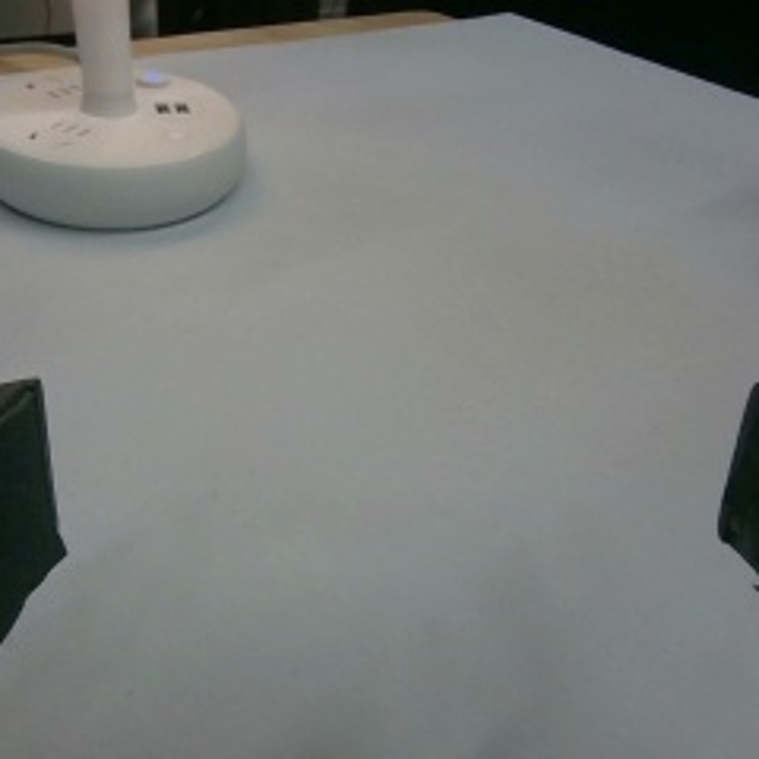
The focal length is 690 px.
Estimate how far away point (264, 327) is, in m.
0.245
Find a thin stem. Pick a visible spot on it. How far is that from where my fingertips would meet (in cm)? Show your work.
Where the fingertips would meet: at (381, 425), depth ~ 11.4 cm
Thin stem: at (109, 55), depth ~ 27.8 cm
Ahead = object depth - fingertip depth = 27.8 - 11.4 = 16.4 cm
Right of the fingertips ~ -9.7 cm
Down from the fingertips ~ -14.0 cm
Straight-line distance = sqrt(ahead**2 + right**2 + down**2) = sqrt(16.4**2 + (-9.7)**2 + (-14.0)**2) = 23.6 cm
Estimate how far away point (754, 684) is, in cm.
16.5
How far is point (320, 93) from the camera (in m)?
0.430
